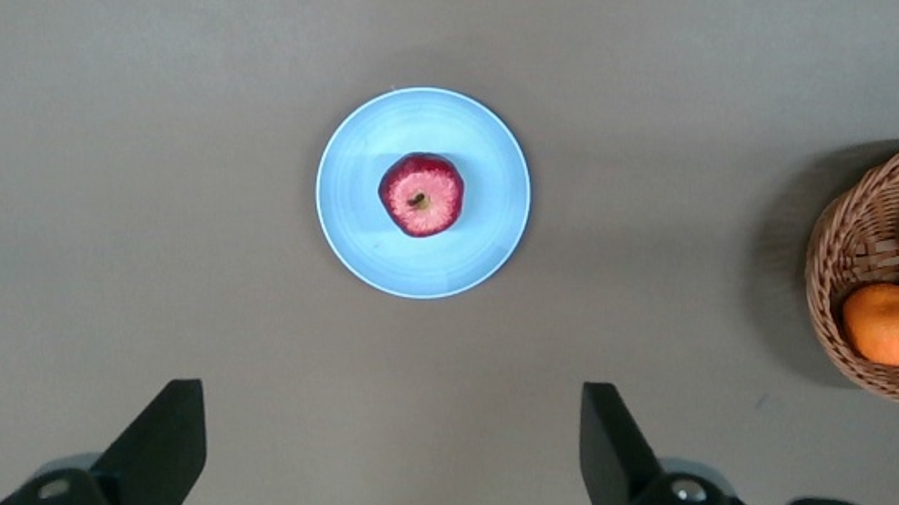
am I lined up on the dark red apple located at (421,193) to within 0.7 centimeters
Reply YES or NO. NO
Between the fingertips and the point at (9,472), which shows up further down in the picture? the point at (9,472)
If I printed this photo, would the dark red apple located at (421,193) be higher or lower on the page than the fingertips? higher
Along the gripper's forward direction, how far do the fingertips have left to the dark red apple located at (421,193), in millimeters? 371 millimeters
